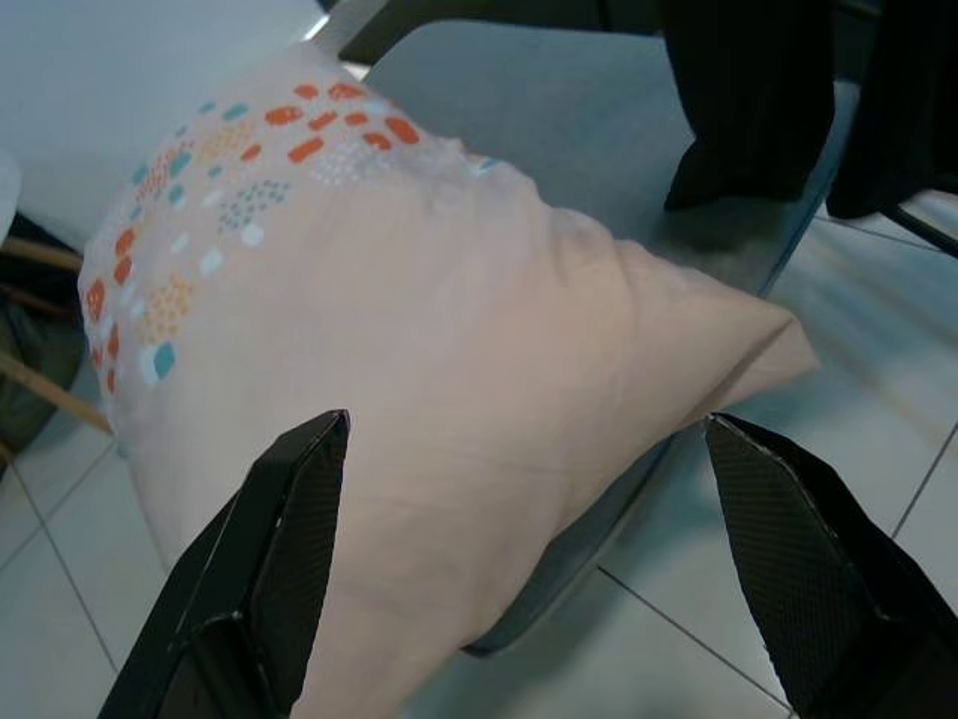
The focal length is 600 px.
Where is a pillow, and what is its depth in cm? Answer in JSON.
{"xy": [310, 255], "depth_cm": 41.9}
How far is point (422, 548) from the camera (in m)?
0.32
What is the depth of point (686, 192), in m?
0.52
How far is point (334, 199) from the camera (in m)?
0.45
